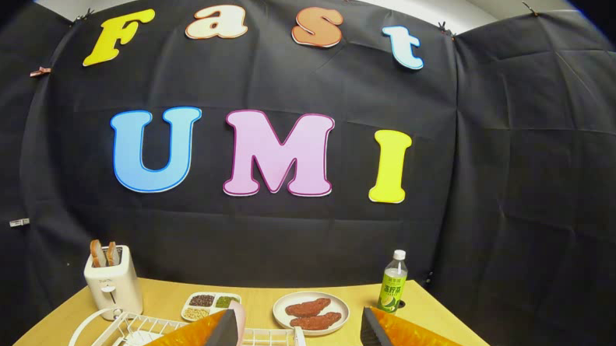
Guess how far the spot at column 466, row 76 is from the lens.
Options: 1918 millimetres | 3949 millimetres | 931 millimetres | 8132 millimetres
931 millimetres
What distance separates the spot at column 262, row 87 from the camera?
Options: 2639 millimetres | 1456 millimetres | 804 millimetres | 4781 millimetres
804 millimetres
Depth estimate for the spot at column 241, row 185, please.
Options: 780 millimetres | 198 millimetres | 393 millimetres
780 millimetres
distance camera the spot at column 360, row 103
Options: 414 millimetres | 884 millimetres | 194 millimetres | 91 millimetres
884 millimetres
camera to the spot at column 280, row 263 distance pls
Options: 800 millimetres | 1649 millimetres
800 millimetres
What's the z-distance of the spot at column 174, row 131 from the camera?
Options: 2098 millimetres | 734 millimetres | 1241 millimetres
734 millimetres
